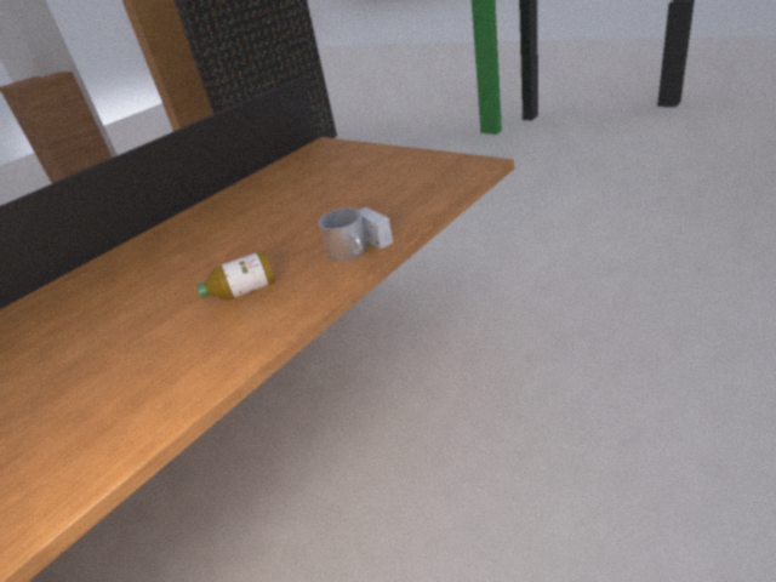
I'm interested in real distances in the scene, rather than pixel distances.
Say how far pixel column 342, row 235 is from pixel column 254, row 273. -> about 0.186 meters
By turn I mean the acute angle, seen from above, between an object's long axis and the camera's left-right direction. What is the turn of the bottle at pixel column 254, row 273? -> about 24 degrees
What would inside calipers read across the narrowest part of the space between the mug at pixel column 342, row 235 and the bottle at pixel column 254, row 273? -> about 0.121 meters
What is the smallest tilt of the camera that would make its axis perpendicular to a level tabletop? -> about 56 degrees
